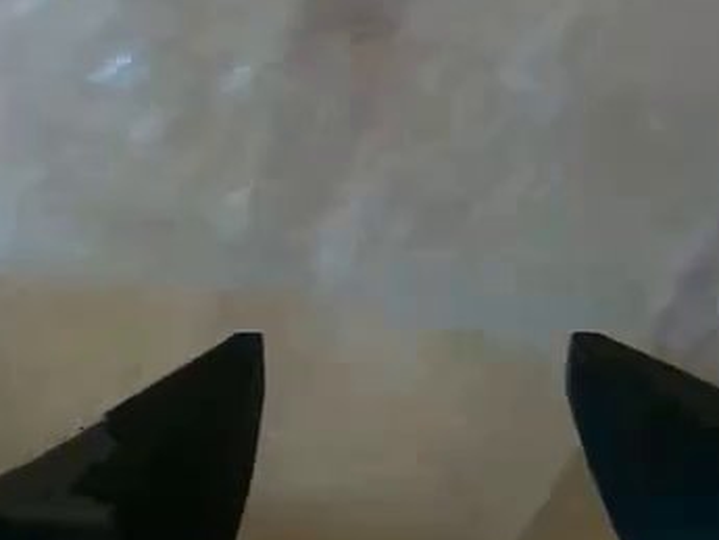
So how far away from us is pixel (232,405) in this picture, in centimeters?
Around 8.7 centimeters.
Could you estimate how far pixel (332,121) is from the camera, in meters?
The depth is 0.127 meters.
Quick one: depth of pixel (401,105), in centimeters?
I'd estimate 12.6 centimeters.
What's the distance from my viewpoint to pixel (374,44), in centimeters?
Its depth is about 12.0 centimeters.
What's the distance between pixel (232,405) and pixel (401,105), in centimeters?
Approximately 6.7 centimeters.
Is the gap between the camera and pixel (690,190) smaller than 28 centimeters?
Yes
